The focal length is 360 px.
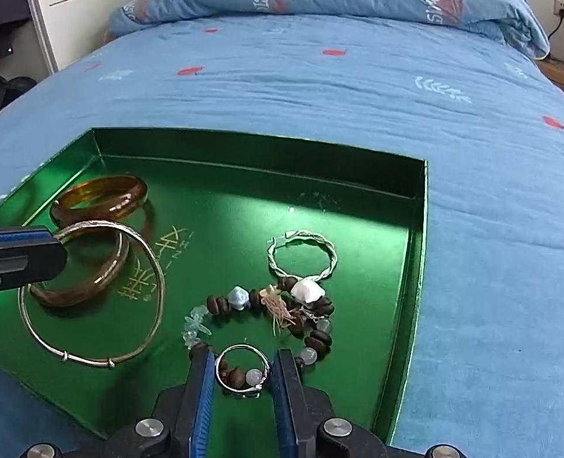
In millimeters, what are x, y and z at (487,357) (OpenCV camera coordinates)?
(107, 62, 152)

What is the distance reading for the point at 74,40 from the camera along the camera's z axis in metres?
1.240

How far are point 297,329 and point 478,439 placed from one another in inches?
4.04

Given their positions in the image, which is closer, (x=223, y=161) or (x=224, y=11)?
(x=223, y=161)

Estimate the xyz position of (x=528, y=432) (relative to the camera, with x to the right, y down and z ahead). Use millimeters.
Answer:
(121, 90, 118)

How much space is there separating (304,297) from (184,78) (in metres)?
0.464

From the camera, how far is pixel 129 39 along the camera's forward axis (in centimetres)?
99.2

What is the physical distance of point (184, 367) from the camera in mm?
157

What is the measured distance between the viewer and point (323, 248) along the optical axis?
21.2cm

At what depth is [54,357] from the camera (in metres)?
0.158

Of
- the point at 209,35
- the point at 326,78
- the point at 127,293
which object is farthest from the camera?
the point at 209,35

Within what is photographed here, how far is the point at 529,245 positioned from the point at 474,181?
0.257 ft

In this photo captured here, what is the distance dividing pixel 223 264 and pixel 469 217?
176 mm

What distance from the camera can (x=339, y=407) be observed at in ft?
0.459

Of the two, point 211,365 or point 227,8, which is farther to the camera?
point 227,8

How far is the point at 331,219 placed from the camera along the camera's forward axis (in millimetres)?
232

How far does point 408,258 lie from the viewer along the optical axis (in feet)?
0.663

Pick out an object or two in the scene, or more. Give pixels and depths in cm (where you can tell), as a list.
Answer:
- small silver ring (243,370)
- beaded bracelet (264,311)
- bangle (86,360)
- tray floor (370,275): 19.6 cm
